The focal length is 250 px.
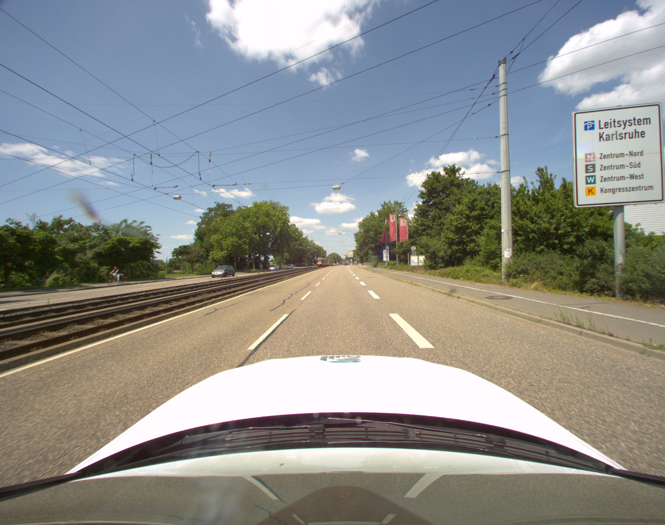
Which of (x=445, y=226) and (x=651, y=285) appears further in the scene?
(x=445, y=226)

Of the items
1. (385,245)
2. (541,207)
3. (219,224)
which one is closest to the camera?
(541,207)

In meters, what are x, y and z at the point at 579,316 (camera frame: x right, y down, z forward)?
(5.58, 1.27, 5.72)

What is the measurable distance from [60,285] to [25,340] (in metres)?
24.1

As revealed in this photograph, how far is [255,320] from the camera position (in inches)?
256

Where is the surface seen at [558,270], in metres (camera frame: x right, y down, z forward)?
(8.89, 0.37, 10.00)

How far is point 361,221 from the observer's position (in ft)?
190

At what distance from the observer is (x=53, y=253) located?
2141 cm

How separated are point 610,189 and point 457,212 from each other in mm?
16945

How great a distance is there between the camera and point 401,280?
19.4 metres

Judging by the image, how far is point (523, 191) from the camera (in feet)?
54.5

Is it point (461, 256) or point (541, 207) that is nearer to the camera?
point (541, 207)

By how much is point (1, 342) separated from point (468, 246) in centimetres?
2724

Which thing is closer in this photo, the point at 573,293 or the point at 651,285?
the point at 651,285

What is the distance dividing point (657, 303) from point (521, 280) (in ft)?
16.0

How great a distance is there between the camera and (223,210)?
61247mm

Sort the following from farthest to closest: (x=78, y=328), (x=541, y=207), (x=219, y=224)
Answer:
(x=219, y=224) → (x=541, y=207) → (x=78, y=328)

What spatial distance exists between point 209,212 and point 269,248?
21292 mm

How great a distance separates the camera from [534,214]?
16.4 meters

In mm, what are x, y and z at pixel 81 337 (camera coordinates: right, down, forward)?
(-5726, 1688, 5564)

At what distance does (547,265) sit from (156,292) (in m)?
20.6

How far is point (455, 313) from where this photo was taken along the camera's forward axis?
6.99m

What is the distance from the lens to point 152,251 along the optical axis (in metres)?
30.8
